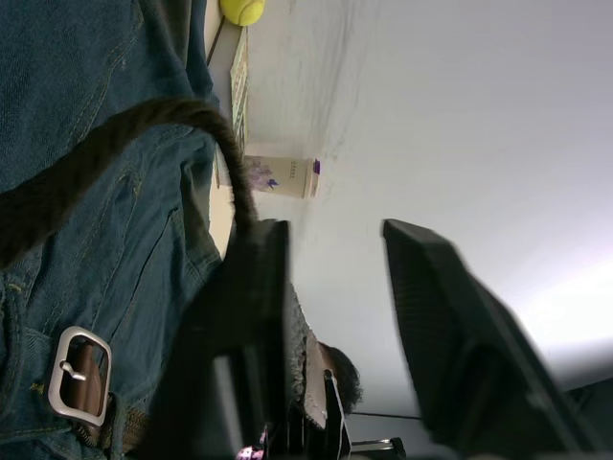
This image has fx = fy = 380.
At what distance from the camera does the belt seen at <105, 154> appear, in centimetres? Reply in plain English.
8.2 cm.

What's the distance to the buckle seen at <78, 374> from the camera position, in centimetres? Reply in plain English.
That's 18.6 cm.

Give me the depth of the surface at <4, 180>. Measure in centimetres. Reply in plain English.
It's about 13.2 cm away.

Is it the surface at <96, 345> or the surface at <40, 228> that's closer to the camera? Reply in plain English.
I'd say the surface at <40, 228>.

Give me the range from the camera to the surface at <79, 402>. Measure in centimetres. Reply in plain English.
It's 18.7 cm away.

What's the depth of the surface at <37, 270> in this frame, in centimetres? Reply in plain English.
The surface at <37, 270> sits about 15.3 cm away.

